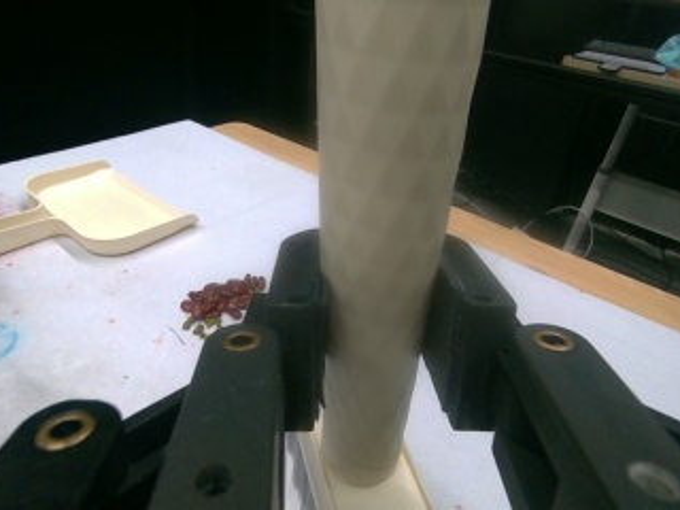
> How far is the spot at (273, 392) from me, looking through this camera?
around 6.1 cm
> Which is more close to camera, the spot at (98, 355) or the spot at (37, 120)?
the spot at (98, 355)
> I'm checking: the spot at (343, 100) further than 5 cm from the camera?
yep
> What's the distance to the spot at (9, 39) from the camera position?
around 102.9 cm
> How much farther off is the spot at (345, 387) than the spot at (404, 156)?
around 3.0 cm
